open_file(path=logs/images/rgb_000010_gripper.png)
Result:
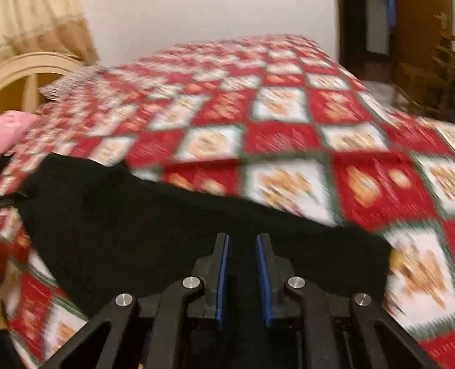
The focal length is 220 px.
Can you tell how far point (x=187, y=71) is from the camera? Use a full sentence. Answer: From where the picture was taken, point (x=187, y=71) is about 64.4 cm away.
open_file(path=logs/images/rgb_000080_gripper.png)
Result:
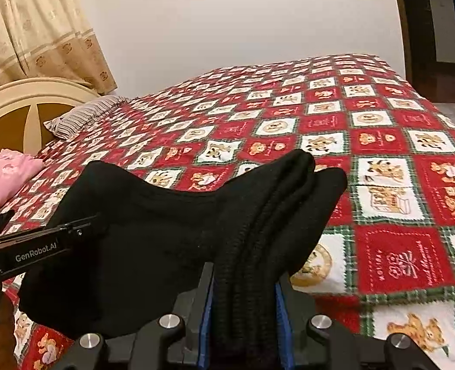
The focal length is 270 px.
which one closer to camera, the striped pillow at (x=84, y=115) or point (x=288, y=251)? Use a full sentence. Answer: Comparing how far the striped pillow at (x=84, y=115) and point (x=288, y=251) are from the camera, the nearer is point (x=288, y=251).
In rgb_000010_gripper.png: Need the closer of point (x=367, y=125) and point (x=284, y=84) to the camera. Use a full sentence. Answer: Between point (x=367, y=125) and point (x=284, y=84), the one that comes first in depth is point (x=367, y=125).
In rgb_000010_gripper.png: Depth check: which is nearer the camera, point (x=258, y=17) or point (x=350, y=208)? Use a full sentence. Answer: Point (x=258, y=17) and point (x=350, y=208) differ in depth, and the closer of them is point (x=350, y=208).
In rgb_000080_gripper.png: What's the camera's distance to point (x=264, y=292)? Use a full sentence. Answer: Judging by eye, point (x=264, y=292) is 10.4 cm from the camera.
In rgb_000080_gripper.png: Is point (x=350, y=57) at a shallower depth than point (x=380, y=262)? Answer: no
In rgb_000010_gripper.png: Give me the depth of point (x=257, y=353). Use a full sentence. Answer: The camera's distance to point (x=257, y=353) comes out to 8.6 cm.
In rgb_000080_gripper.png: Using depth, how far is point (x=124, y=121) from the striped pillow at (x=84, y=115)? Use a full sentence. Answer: The Euclidean distance from point (x=124, y=121) to the striped pillow at (x=84, y=115) measures 62.5 cm.
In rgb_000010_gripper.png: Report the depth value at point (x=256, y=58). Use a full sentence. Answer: The z-distance from the camera to point (x=256, y=58) is 62.2 cm.
